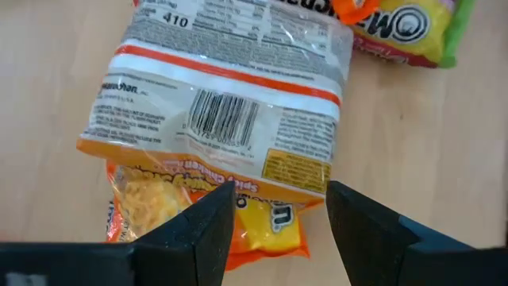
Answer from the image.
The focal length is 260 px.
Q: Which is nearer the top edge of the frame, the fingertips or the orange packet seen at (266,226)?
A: the fingertips
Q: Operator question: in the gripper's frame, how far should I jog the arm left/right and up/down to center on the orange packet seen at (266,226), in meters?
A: left 0.003 metres; down 0.061 metres
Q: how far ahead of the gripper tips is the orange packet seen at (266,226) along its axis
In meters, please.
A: 0.056 metres
